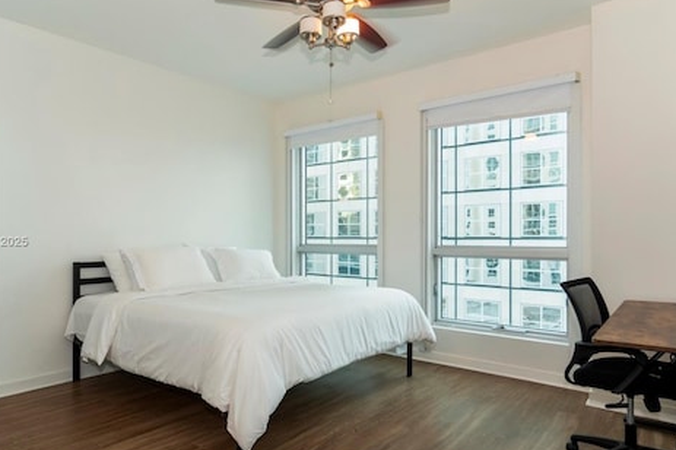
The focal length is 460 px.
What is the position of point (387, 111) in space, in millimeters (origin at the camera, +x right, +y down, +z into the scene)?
(473, -1100, 4623)

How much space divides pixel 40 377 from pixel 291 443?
2205 millimetres

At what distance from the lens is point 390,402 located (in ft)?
10.6

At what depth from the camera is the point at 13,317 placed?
3281 mm

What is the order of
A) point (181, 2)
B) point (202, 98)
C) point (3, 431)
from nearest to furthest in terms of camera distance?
1. point (3, 431)
2. point (181, 2)
3. point (202, 98)

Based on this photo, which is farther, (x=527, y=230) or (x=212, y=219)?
(x=212, y=219)

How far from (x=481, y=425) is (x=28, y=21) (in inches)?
165

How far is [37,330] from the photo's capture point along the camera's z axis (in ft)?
11.2

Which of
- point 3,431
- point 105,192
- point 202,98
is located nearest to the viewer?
point 3,431

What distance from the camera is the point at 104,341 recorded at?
9.92 ft

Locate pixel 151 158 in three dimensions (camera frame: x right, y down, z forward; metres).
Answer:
(-1.75, -0.62, 4.24)

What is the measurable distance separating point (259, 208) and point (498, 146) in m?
2.65

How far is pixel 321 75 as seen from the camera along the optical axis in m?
4.59

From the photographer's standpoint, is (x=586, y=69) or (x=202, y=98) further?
(x=202, y=98)

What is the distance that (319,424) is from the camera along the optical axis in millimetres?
2808

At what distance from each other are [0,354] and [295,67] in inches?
133

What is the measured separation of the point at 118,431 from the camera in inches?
104

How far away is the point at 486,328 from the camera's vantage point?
13.6 ft

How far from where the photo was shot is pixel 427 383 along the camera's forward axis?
3.65 m

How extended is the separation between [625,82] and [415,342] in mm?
2426

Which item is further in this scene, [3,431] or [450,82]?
[450,82]

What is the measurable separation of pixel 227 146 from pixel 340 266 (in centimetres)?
181

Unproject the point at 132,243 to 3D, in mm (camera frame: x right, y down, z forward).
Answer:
(-1850, 165, 4043)
